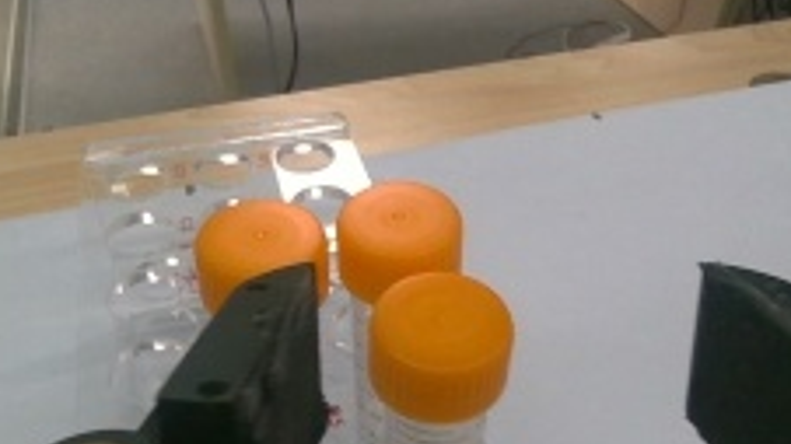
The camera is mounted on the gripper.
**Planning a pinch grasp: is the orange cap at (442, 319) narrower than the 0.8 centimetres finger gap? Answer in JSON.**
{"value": false}

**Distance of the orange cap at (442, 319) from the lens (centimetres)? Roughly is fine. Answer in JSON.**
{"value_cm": 11}

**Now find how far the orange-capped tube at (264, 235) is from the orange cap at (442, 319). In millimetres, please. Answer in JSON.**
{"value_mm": 32}

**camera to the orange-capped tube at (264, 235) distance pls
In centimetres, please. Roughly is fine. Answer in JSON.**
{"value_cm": 12}

